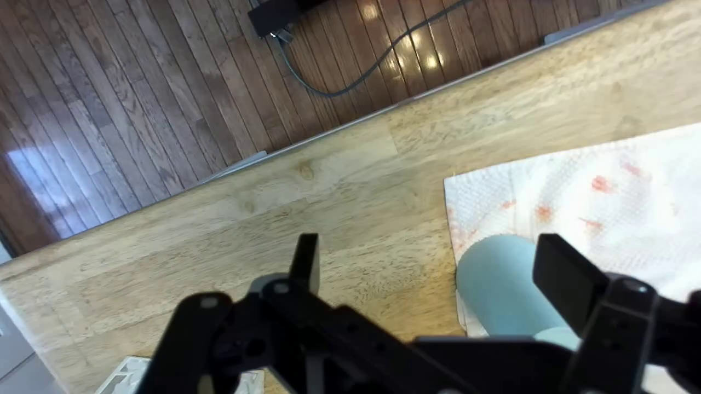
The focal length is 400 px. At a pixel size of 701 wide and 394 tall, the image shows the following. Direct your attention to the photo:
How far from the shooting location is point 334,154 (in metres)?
0.380

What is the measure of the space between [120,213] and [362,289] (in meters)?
1.372

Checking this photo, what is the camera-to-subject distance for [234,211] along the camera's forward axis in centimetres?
40.4

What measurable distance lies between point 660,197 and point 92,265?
56.4cm

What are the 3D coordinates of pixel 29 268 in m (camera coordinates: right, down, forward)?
(-0.355, 0.075, 0.440)

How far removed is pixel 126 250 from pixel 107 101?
117.3cm

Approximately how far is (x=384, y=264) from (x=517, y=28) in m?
1.113

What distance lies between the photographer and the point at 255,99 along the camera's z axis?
4.310 ft

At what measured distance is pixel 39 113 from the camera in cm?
139.5

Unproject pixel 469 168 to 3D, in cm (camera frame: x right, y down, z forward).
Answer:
(10.8, -3.0, 37.4)

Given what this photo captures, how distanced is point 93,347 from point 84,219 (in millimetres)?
1254

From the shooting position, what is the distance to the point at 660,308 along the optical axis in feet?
0.369

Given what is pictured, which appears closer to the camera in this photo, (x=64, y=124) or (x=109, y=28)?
(x=109, y=28)

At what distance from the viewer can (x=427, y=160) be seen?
0.375m

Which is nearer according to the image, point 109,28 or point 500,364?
point 500,364

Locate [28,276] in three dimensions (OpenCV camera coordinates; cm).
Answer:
(-35.7, 8.4, 44.1)

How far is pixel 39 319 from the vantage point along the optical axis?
45.6 cm

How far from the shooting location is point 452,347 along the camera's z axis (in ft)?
0.307

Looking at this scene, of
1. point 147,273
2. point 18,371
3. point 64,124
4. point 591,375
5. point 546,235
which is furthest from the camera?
point 64,124

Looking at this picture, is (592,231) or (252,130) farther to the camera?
(252,130)

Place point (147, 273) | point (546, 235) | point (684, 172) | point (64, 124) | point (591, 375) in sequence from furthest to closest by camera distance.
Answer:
point (64, 124) → point (147, 273) → point (684, 172) → point (546, 235) → point (591, 375)

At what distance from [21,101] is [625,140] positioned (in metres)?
1.757

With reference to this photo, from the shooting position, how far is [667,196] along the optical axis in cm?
36.0
